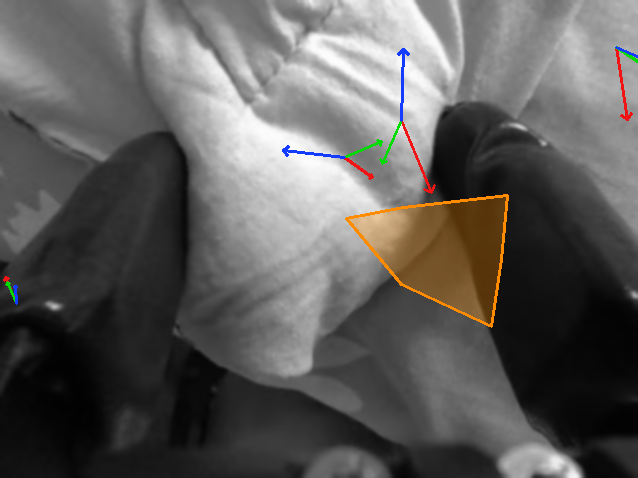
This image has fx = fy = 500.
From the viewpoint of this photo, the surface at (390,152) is 0.085 meters away.
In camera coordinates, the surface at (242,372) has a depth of 0.096 meters.
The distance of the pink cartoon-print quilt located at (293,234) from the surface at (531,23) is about 0.063 meters.
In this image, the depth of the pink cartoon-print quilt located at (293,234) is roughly 0.081 meters.
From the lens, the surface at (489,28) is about 0.094 meters away.
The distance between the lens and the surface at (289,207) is 0.080 meters.
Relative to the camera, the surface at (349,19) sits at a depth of 0.085 meters.
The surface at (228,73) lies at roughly 0.084 meters from the camera.
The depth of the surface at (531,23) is 0.093 meters.
